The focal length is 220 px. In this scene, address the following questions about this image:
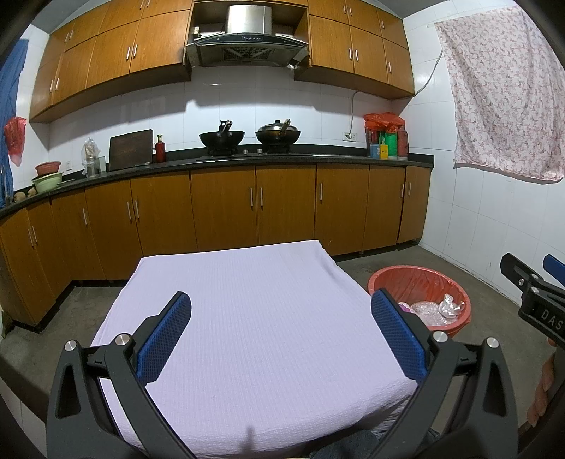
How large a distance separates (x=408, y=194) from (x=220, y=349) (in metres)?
1.770

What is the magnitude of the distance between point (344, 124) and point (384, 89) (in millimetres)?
563

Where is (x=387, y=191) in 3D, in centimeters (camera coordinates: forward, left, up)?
(150.2, -81.1, 29.0)

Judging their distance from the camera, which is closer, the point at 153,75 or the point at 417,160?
the point at 153,75

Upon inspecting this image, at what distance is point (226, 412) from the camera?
0.640 feet

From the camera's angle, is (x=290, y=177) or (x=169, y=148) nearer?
(x=290, y=177)

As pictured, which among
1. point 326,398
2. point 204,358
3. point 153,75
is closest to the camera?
point 326,398

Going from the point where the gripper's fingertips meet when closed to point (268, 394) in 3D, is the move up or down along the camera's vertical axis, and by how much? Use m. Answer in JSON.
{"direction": "down", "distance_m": 0.184}

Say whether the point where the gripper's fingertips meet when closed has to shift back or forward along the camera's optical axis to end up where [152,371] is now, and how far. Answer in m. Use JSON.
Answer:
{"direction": "back", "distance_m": 0.069}

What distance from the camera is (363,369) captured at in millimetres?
255

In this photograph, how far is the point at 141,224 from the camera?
1118mm

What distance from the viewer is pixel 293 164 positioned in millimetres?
1262

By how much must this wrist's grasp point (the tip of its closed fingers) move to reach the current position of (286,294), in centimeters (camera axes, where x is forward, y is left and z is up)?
(32.1, -1.1, -10.5)

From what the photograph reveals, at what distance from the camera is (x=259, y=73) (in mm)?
1491

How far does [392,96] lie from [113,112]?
2.676 metres

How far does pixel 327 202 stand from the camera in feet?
4.586

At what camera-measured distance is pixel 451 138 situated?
127.7 centimetres

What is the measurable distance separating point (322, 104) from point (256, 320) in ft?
6.308

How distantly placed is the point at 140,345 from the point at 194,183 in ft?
3.952

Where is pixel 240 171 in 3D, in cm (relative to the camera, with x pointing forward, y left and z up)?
(119.3, 23.6, 33.3)

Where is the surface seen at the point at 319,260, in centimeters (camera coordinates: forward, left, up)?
(58.5, -10.3, -8.3)

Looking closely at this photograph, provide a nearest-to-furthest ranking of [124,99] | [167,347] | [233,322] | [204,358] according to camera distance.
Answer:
[167,347]
[204,358]
[233,322]
[124,99]

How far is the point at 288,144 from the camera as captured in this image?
1451 millimetres

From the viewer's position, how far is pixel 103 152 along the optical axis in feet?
4.323

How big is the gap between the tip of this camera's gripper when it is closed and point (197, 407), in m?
0.233

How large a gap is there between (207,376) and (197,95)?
1850 millimetres

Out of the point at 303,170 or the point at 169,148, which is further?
the point at 169,148
